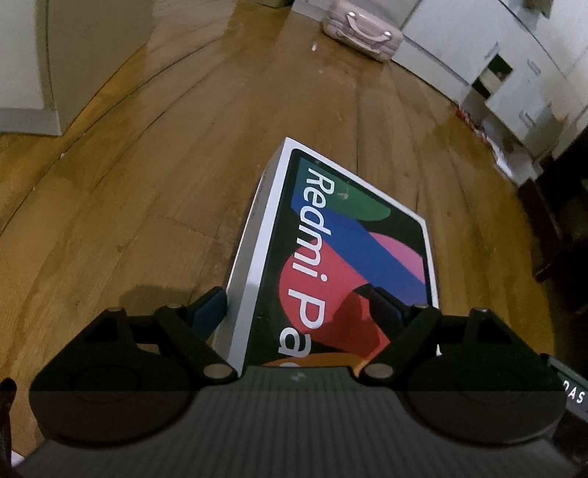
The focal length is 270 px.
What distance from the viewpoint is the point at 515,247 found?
1.600ft

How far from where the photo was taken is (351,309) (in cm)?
15.6

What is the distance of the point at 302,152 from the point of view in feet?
0.681

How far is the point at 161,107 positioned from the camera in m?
0.286

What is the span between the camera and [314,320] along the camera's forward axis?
142mm

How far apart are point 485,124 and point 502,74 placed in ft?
0.903

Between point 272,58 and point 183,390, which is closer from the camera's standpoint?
point 183,390

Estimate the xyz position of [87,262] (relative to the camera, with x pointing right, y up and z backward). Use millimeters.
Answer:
(-165, -26, -167)

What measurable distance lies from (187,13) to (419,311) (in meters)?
0.827

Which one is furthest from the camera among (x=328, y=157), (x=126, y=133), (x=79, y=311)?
(x=328, y=157)

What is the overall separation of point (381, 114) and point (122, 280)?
21.43 inches

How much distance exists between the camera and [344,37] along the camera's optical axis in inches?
28.64

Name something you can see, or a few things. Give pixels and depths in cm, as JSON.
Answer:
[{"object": "wooden floor", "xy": [147, 184], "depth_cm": 22.6}, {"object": "Redmi Pad box", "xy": [342, 254], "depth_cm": 17.5}]

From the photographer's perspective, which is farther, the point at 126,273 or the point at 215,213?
the point at 215,213

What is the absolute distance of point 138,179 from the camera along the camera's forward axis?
0.225 meters

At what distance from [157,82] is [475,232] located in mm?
576

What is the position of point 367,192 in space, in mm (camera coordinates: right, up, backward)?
(58, 31, -220)

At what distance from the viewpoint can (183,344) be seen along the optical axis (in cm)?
7.2
